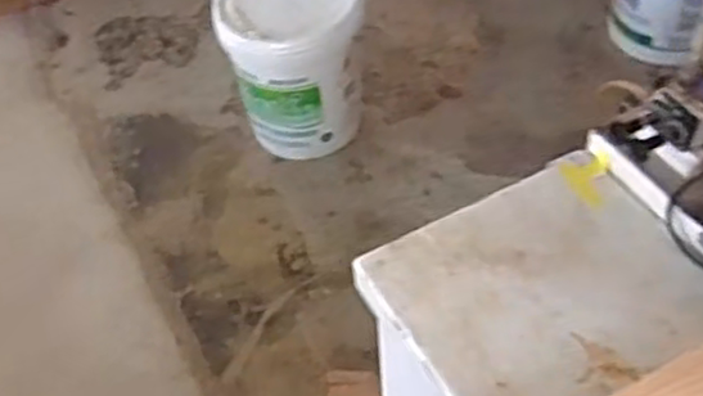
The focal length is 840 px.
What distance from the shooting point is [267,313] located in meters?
1.634

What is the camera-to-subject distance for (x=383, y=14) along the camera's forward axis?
7.586ft

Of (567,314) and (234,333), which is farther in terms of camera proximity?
(234,333)

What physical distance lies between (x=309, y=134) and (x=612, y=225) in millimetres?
1150

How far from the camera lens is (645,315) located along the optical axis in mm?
678

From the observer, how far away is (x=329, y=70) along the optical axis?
1.716 meters

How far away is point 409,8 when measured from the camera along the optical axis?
2307 mm

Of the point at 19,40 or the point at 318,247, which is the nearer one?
the point at 318,247

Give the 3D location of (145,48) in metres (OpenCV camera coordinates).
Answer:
(-0.532, -0.386, 2.178)

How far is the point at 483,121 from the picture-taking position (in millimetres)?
2024

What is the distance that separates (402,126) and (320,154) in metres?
0.252

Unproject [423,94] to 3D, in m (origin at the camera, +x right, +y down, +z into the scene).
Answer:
(0.168, -0.242, 2.019)

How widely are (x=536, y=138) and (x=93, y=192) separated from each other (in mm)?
1011

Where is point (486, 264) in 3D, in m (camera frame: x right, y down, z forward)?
(0.113, 0.056, 0.718)

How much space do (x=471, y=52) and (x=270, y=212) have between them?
0.719 m

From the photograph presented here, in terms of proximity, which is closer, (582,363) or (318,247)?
(582,363)

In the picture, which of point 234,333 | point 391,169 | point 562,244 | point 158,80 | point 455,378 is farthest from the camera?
point 158,80

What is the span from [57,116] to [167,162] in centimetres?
33.8

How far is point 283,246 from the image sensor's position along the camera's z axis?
5.685 ft

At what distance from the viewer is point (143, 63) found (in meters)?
2.135

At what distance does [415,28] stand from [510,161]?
1.563 feet

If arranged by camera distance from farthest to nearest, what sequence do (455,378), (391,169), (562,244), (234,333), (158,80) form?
(158,80) → (391,169) → (234,333) → (562,244) → (455,378)

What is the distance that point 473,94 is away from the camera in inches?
81.73
